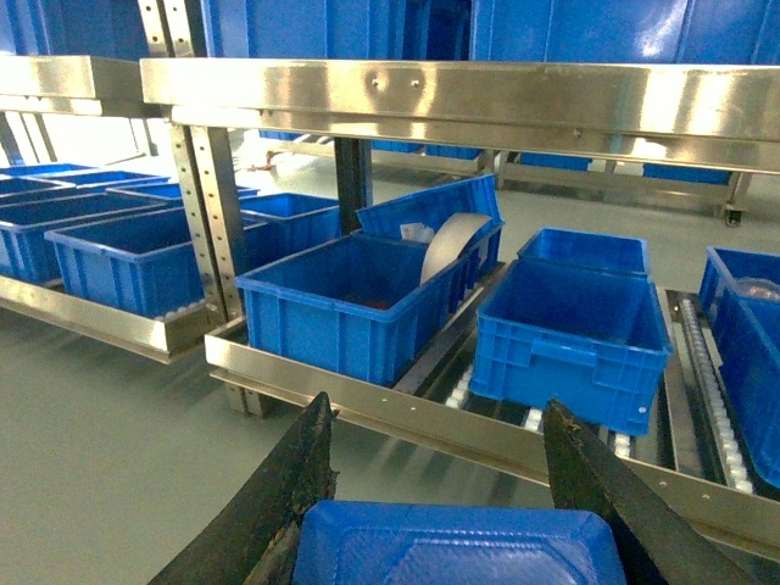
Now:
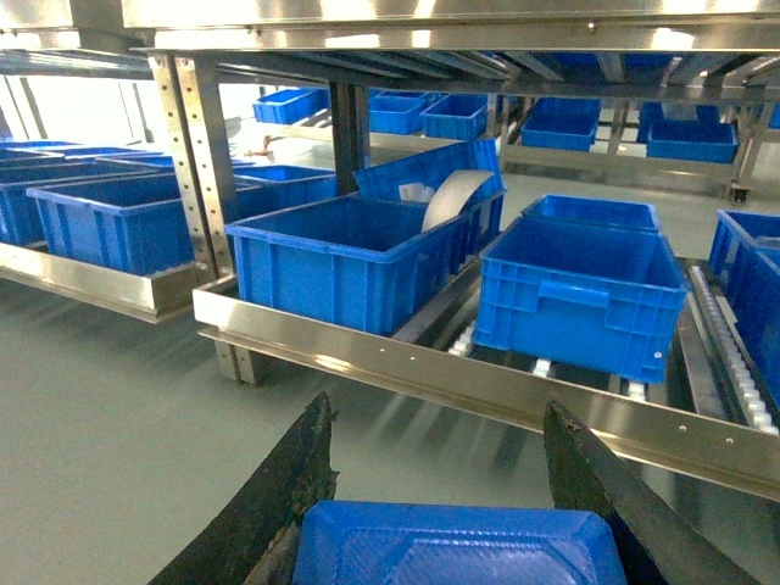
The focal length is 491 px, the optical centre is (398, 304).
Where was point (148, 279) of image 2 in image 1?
[161, 323]
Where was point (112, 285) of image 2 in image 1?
[127, 326]
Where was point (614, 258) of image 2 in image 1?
[606, 302]
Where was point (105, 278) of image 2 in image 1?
[120, 319]
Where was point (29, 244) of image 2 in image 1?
[46, 282]
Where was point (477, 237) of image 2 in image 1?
[476, 269]
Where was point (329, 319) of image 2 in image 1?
[334, 369]
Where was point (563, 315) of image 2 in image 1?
[554, 370]
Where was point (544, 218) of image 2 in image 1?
[539, 261]
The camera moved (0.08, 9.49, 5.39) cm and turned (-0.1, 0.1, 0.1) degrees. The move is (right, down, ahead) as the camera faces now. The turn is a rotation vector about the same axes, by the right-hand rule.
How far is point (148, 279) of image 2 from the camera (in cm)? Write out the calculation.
Same point in image 1: (161, 323)
Lens distortion: small
With the camera's turn undone = (161, 323) rotated by (0.1, -0.1, -0.1) degrees = (160, 323)
Shift in y = 323 - 279 = 44 px
Pixels from centre = 323 - 304 = 19 px
Depth = (focal length * move down - pixels from centre * move ahead) / shift = (491 * 9.49 - 19 * 5.39) / 44 = (4659.59 - 102.41) / 44 = 4557.18 / 44 = 103.6 cm
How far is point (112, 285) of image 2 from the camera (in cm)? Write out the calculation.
Same point in image 1: (127, 326)
Lens distortion: small
With the camera's turn undone = (127, 326) rotated by (0.1, -0.1, -0.1) degrees = (126, 326)
Shift in y = 326 - 285 = 41 px
Pixels from centre = 326 - 304 = 22 px
Depth = (focal length * move down - pixels from centre * move ahead) / shift = (491 * 9.49 - 22 * 5.39) / 41 = (4659.59 - 118.58) / 41 = 4541.01 / 41 = 110.8 cm
